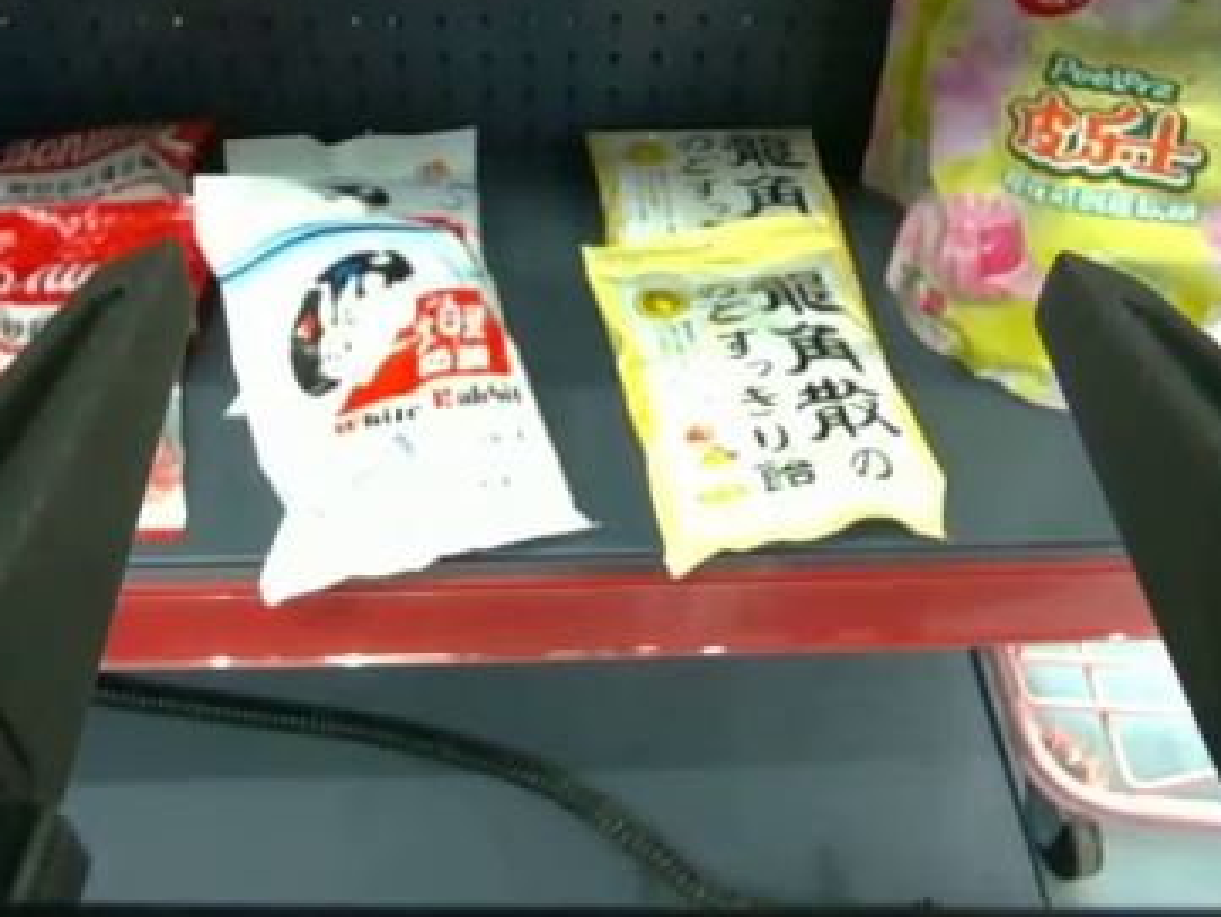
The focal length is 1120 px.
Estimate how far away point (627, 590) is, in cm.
43.9
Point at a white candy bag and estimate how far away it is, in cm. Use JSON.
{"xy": [390, 367], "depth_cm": 45.8}
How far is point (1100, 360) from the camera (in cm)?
11.8
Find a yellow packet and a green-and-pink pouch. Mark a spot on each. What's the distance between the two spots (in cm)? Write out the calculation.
Yellow packet: pixel (762, 384), depth ≈ 48.4 cm
Green-and-pink pouch: pixel (1121, 147), depth ≈ 43.9 cm
Gap across the image ≈ 16.5 cm
Depth gap = 48.4 − 43.9 = 4.5 cm
Straight-line distance = √(gap across the image² + depth gap²) = √(16.5² + 4.5²) = 17.1 cm
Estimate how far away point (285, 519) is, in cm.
42.7
